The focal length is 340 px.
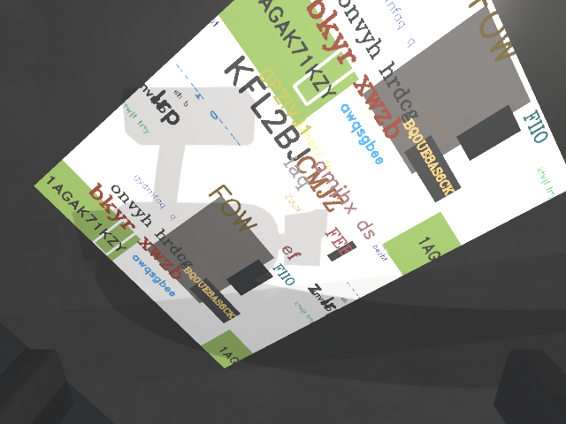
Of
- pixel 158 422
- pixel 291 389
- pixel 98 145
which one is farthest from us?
pixel 158 422

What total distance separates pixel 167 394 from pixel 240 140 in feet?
0.838

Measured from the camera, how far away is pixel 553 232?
23.0 cm

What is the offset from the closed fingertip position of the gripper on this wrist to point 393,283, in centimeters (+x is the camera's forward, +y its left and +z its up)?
(17.0, -8.2, -1.2)

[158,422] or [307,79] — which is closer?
[307,79]

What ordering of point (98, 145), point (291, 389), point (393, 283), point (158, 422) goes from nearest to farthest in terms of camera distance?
point (98, 145) < point (393, 283) < point (291, 389) < point (158, 422)

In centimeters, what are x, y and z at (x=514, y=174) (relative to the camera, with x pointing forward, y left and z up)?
(21.6, -14.7, 2.4)

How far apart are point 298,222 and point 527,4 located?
176 mm

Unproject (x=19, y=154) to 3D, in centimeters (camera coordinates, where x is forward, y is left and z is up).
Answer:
(23.4, 18.0, 4.0)

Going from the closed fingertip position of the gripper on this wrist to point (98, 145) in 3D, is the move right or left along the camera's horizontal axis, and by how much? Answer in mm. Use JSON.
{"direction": "left", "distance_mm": 123}

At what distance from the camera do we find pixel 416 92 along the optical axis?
0.201 metres

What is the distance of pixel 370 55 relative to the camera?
194 mm

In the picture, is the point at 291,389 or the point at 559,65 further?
the point at 291,389

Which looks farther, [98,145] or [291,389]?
[291,389]

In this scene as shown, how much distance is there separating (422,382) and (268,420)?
148 millimetres

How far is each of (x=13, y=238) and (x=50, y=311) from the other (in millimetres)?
71

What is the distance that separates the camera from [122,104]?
0.215 m

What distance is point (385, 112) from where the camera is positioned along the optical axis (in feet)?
0.677

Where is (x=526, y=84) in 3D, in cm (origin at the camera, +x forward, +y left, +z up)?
(19.5, -13.9, 7.3)

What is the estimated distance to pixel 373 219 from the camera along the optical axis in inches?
9.26

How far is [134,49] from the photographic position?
20.2cm

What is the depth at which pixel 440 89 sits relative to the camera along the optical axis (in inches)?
7.84

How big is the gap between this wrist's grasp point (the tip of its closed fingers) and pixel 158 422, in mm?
329

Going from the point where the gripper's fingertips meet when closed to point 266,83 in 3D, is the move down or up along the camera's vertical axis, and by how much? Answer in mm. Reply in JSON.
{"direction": "up", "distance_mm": 119}

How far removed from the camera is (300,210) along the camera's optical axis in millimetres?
236

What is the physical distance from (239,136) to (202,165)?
3.3 cm

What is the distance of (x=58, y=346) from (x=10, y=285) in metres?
0.069
